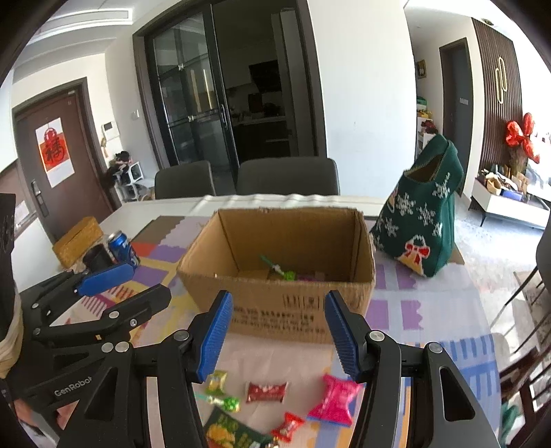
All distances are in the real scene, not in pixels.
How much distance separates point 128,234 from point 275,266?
25.35 inches

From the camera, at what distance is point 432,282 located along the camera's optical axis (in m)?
0.331

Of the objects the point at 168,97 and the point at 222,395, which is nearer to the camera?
the point at 222,395

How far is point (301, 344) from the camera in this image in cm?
29.5

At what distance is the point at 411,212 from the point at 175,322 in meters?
0.475

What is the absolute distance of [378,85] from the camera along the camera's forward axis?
92.3 centimetres

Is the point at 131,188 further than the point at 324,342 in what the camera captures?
Yes

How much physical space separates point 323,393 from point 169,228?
2.121 ft

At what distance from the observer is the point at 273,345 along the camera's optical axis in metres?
0.299

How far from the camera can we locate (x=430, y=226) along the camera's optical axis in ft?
0.978

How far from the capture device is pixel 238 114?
3.291 m

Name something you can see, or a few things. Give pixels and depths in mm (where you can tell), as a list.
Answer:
- red packet (267,391): 224 mm
- green knitted bag (419,221): 310 mm
- small red candy (287,426)
- open cardboard box (275,296): 221 mm
- green lollipop (289,276)
- pink packet (333,400): 193 mm

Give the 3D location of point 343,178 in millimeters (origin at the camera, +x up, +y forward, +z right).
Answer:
(404, 1378, 444)

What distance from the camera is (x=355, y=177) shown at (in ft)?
4.407

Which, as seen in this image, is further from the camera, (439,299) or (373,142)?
(373,142)

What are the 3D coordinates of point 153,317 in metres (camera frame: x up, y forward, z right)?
(-0.163, 0.358, -0.256)

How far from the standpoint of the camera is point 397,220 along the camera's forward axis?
13.18 inches

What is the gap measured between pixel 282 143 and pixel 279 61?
6.612ft
